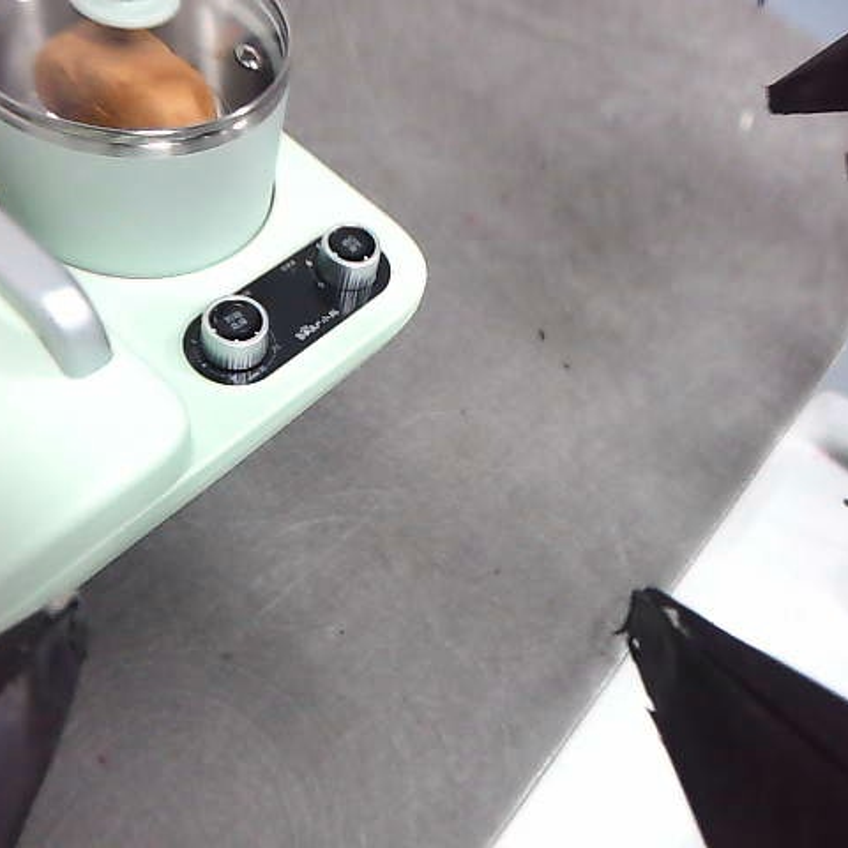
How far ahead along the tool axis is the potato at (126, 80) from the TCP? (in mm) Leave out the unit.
303
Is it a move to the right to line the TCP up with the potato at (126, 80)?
nope
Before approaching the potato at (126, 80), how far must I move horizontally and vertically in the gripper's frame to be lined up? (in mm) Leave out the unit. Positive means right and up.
(-110, 90)
